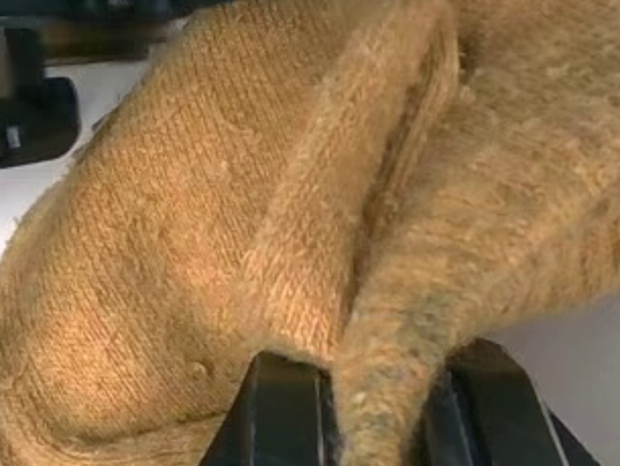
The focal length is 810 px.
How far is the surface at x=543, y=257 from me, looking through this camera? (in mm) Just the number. 72
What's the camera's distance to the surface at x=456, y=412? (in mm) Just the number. 68
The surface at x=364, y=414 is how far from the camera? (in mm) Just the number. 66
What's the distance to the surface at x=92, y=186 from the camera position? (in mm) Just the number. 97
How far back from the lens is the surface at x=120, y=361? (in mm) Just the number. 94
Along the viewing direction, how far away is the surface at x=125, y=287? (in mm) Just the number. 94
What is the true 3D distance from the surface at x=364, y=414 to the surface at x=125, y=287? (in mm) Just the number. 40
